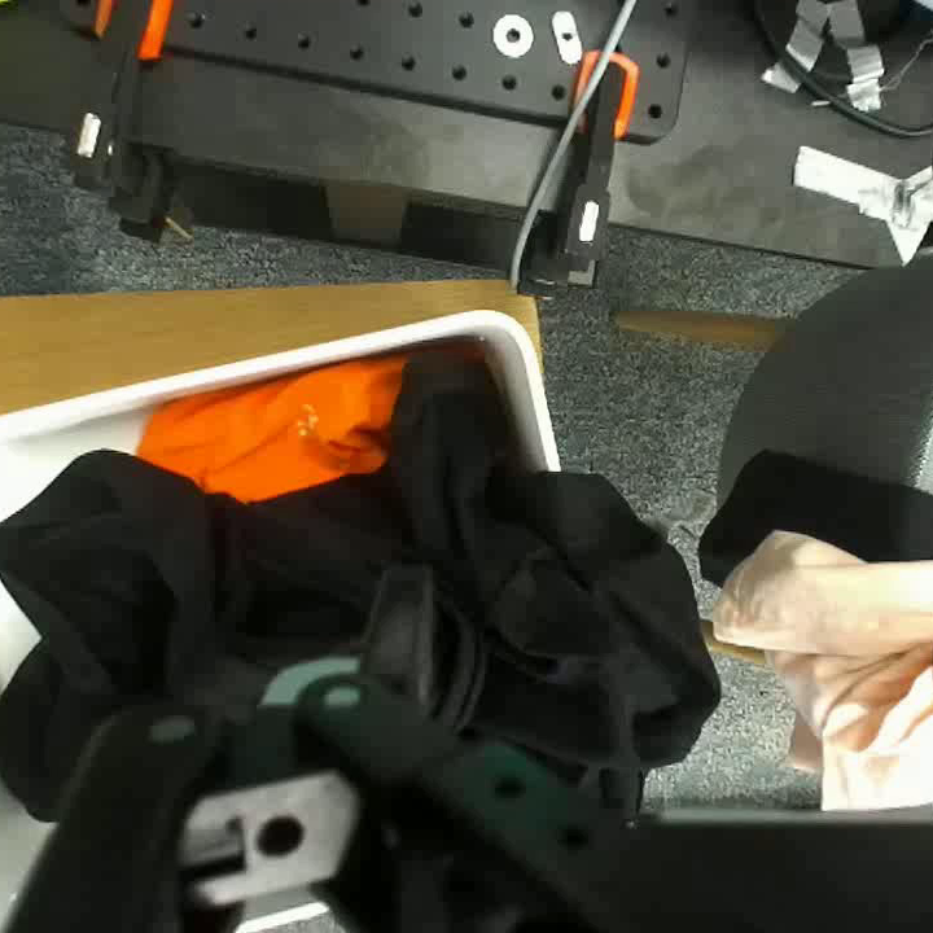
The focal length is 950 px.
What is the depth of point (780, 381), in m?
0.848
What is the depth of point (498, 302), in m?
0.595
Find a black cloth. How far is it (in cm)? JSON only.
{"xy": [185, 587], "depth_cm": 49.9}
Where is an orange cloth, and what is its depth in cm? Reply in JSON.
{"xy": [266, 438], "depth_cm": 58.8}
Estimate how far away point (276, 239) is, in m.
1.260
